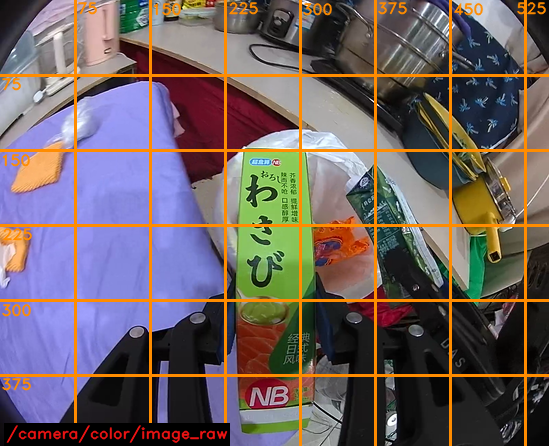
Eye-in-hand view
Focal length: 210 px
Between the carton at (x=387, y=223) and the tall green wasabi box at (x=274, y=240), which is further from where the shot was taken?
carton

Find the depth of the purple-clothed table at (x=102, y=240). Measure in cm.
19.3

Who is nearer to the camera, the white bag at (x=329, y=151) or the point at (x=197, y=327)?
point at (x=197, y=327)

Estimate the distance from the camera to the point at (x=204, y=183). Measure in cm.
52.8

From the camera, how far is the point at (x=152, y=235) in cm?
22.0

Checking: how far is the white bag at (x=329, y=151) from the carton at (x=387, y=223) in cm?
20.1

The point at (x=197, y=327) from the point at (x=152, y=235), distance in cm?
19.2

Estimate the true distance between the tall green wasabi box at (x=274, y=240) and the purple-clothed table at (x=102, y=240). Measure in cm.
22.7

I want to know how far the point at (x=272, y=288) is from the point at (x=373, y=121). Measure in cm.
49.3

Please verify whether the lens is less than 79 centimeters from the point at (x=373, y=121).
yes

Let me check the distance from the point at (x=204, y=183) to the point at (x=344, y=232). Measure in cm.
37.9

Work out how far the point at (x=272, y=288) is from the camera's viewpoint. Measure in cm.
9.7

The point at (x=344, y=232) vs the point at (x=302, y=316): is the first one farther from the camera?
yes

